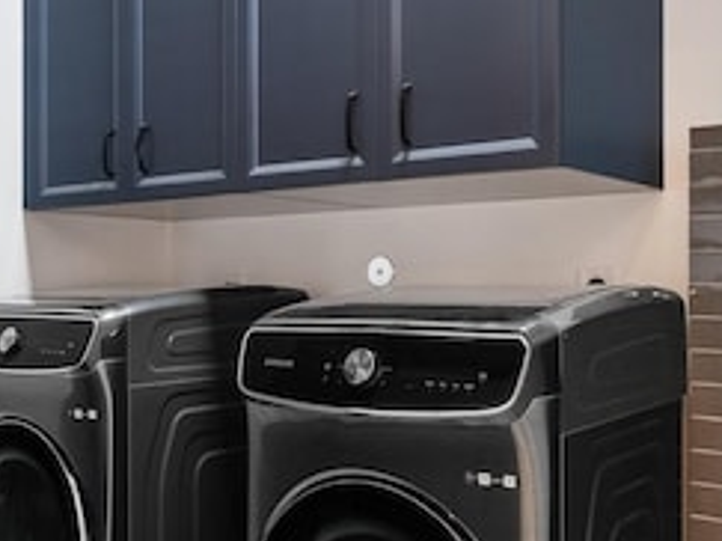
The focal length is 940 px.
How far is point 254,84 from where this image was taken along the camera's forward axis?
222 cm

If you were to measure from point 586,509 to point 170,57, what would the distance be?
1.56 metres

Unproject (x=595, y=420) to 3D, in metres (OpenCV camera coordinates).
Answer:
(0.39, 0.25, 1.51)

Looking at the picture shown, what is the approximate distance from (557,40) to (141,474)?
50.7 inches

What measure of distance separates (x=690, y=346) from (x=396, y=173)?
0.71 m

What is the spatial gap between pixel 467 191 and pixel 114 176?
973mm

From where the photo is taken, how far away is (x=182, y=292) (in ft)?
7.50

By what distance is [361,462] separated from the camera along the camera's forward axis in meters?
1.54

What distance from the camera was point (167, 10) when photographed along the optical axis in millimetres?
2420

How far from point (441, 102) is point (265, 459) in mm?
774

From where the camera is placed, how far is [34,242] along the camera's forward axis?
278cm

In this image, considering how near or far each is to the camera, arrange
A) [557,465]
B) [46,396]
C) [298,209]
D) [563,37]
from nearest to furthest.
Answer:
[557,465]
[563,37]
[46,396]
[298,209]

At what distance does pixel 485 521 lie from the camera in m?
1.41

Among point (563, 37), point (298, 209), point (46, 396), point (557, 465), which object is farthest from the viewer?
point (298, 209)

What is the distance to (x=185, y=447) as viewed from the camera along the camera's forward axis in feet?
7.25

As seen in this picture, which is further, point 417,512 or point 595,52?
point 595,52

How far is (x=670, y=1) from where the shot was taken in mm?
2007

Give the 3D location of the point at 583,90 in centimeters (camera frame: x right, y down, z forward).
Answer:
(42, -34, 175)

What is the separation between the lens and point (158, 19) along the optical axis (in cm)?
244

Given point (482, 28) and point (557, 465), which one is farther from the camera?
point (482, 28)

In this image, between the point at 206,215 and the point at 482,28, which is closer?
the point at 482,28

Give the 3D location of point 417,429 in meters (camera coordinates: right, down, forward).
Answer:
(0.09, 0.25, 1.47)

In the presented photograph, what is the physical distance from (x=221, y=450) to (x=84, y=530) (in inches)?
14.0
